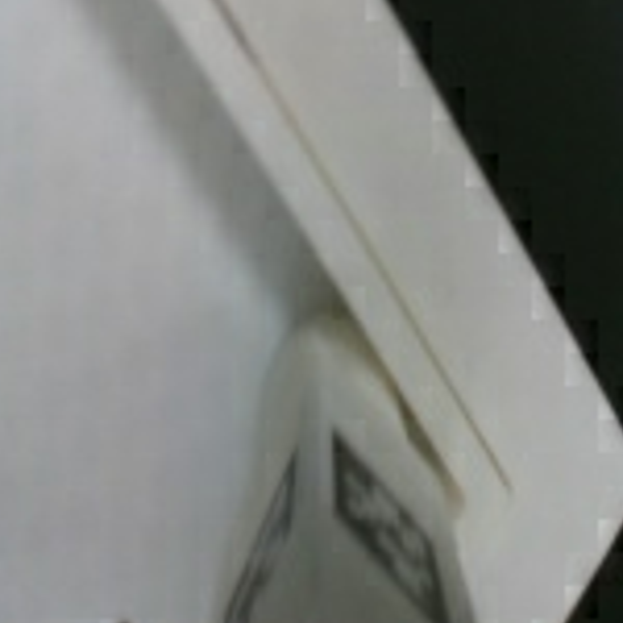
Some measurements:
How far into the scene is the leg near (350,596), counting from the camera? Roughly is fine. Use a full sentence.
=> The range from the camera to the leg near (350,596) is 0.07 metres.
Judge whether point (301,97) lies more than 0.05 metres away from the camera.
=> Yep.
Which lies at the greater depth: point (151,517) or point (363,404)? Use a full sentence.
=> Comparing point (363,404) and point (151,517), the more distant object is point (151,517).
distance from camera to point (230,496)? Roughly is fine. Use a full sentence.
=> Along the camera's viewing axis, point (230,496) is 0.16 metres out.
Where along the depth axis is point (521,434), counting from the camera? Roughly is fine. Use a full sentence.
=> Looking through the camera, point (521,434) is about 0.13 metres away.
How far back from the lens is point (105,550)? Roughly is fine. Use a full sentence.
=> In this image, the depth of point (105,550) is roughly 0.16 metres.
